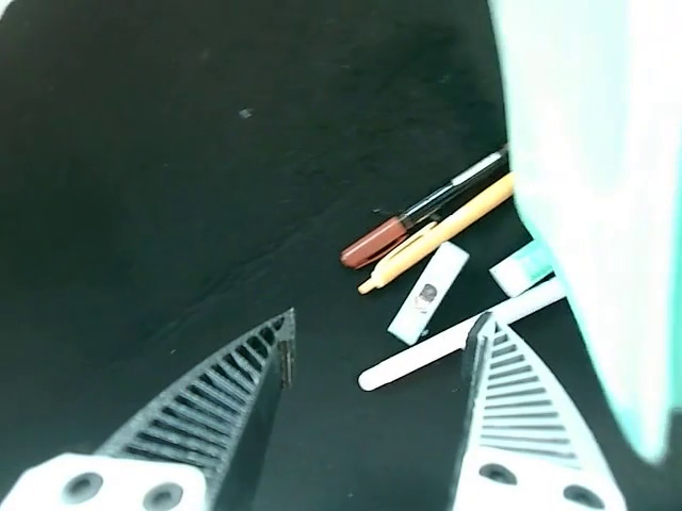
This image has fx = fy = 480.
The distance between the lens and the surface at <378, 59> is 29 cm.
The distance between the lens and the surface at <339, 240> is 29 cm.
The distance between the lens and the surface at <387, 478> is 28 cm.
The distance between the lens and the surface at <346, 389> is 28 cm.
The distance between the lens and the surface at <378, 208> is 29 cm.
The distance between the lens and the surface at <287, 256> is 30 cm.
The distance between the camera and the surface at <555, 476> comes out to 7 cm.
